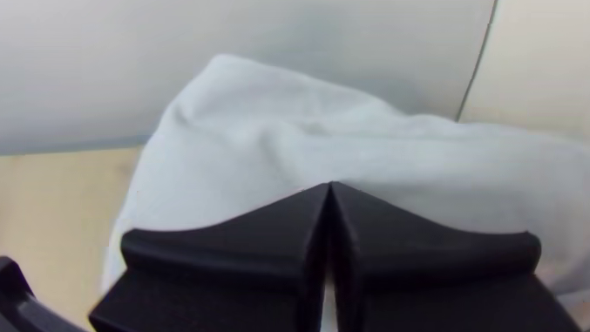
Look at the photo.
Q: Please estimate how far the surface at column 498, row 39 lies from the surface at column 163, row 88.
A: 0.56 m.
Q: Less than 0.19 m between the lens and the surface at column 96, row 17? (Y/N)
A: N.
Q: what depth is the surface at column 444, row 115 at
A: 0.54 m.
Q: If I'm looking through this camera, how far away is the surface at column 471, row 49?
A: 0.42 m.
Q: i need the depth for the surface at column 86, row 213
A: 0.34 m.
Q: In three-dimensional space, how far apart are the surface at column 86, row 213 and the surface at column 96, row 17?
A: 0.26 m.
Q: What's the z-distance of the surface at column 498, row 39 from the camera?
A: 0.40 m.
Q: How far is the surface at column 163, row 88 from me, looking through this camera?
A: 0.41 m.
